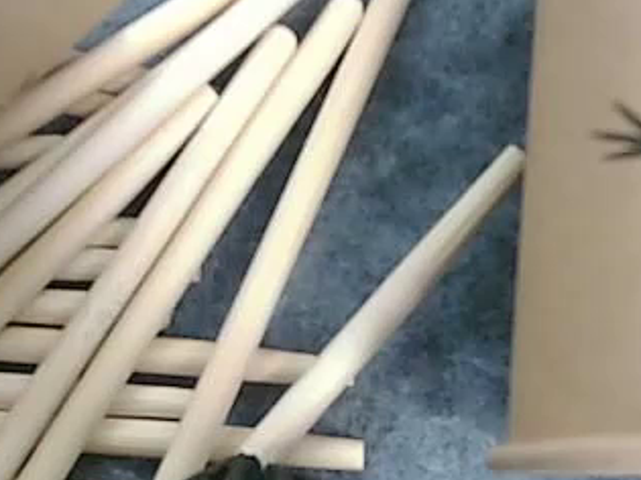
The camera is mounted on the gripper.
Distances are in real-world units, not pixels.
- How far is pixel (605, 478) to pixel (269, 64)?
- 0.077 m.
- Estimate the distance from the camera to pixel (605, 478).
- 0.129 m.
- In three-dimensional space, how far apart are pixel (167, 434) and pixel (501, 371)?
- 0.049 m.
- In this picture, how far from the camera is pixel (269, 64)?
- 0.134 m.
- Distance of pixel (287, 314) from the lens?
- 0.137 m.
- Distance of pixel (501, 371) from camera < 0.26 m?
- Yep.
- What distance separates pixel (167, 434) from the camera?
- 0.130 m.
